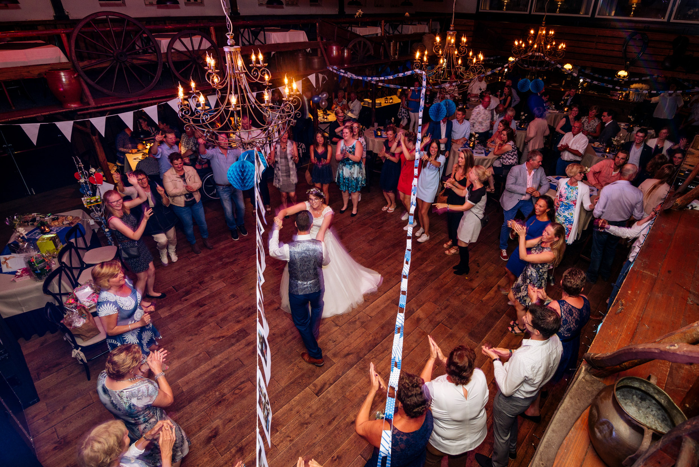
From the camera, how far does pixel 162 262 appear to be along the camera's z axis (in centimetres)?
475

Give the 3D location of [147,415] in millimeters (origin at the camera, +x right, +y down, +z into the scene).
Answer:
(-1293, 1161, 2219)

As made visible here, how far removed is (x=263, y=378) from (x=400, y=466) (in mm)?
1374

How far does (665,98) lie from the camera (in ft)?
24.2

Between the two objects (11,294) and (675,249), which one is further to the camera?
(11,294)

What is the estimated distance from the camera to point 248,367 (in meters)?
3.38

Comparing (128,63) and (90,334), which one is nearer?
(90,334)

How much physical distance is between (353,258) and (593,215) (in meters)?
2.94

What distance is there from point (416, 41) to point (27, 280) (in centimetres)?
1315

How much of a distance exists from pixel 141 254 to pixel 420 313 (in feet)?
10.3

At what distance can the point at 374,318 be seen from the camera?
391 centimetres

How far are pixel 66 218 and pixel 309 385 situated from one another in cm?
354

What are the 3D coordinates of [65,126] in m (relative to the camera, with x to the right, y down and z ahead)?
(-3.33, -1.26, 4.01)

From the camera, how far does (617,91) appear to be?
953 centimetres

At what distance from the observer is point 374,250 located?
5022 millimetres

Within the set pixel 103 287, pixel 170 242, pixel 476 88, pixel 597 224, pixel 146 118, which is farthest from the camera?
pixel 476 88

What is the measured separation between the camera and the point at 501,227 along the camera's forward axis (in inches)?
220

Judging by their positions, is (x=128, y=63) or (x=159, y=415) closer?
(x=159, y=415)

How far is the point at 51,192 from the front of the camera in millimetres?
6879

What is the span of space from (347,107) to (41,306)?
20.4ft

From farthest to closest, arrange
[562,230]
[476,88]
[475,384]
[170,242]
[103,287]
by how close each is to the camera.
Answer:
[476,88]
[170,242]
[562,230]
[103,287]
[475,384]

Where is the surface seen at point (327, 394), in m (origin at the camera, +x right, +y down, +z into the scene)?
(-0.20, 1.44, 3.13)

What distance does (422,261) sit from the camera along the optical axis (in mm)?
4813
